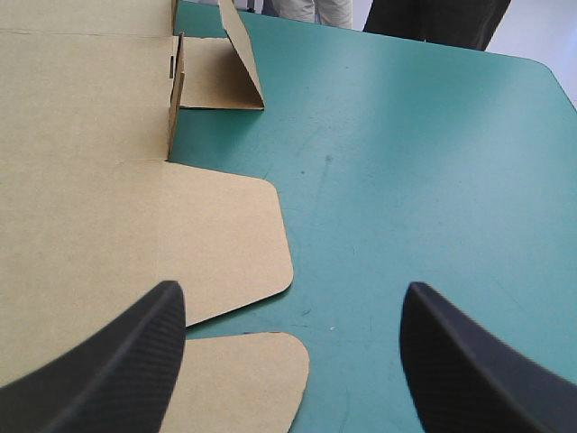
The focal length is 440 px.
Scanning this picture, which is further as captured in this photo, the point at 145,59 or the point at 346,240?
the point at 145,59

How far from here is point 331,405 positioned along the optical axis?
0.875ft

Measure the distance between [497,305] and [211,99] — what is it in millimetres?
351

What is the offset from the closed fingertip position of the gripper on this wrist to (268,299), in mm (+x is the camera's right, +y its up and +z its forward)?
(-15, -41, 194)

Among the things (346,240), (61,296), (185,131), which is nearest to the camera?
(61,296)

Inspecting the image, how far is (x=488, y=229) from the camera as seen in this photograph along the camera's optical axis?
399 millimetres

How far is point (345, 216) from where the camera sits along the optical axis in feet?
1.277

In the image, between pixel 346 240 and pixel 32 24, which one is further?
pixel 32 24

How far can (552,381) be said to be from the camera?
7.5cm

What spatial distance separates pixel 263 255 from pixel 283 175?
0.101 meters

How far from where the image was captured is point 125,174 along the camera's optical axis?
392 millimetres

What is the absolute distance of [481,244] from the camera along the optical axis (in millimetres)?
385

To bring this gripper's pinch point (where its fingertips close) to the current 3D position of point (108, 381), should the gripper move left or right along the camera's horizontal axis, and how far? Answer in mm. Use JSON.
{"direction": "left", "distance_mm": 31}

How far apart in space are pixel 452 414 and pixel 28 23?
67.1 cm

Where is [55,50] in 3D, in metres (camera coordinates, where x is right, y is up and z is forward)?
(-0.278, 0.173, 0.538)

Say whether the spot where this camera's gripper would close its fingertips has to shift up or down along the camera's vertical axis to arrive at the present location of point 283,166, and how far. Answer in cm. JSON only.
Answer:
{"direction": "up", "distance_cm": 6.1}

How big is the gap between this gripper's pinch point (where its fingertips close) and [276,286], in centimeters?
20.4

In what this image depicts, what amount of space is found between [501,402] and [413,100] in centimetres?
52.6

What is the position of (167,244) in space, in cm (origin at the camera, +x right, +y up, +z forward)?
(-9.2, -3.7, 34.0)

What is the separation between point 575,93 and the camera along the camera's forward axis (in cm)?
214.5

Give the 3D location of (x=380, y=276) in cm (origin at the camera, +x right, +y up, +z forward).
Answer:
(7.1, -6.2, 34.4)

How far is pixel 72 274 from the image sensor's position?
1.016 ft

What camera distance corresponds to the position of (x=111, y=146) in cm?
41.9

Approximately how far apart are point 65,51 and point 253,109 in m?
0.244

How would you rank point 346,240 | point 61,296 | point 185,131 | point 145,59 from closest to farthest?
point 61,296 → point 346,240 → point 185,131 → point 145,59

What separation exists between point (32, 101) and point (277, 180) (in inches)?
10.43

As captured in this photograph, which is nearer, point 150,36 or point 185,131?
point 185,131
